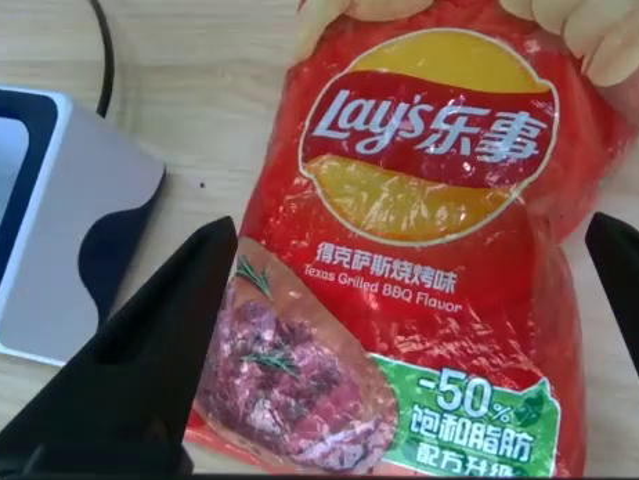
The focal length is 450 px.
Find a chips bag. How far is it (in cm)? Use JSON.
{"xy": [425, 277], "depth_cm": 14.1}
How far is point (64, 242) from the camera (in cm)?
19.2
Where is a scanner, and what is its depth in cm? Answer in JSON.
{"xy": [24, 235], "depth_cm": 17.5}
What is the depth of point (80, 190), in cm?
19.6
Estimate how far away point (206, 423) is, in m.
0.17
